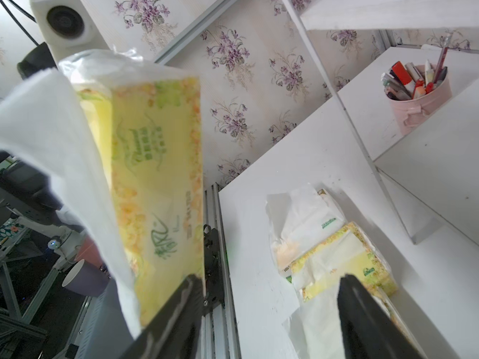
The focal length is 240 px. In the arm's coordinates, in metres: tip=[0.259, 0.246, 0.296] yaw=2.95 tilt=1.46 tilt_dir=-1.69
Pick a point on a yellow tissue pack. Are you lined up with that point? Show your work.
Yellow tissue pack: pixel (140, 99)
Where the gripper would land if lowered vertically: below the picture
Offset right in the picture ≈ -0.004 m
Offset up in the picture ≈ 0.029 m
Picture right, in the arm's axes = (cos(yaw), sin(yaw)) = (cos(2.95), sin(2.95)) = (-0.982, 0.190)
Picture up, in the arm's axes = (-sin(yaw), cos(yaw)) = (-0.190, -0.982)
Move = offset right × picture right + offset up × picture up = -0.004 × (-0.982, 0.190) + 0.029 × (-0.190, -0.982) = (-0.002, -0.029) m
Goal = tip + move = (0.259, 0.246) + (-0.002, -0.029) = (0.257, 0.217) m
Length of the move = √((-0.002)² + (-0.029)²) = 0.029 m
Lined up (within 0.02 m)? 0.029 ≥ 0.02, so no
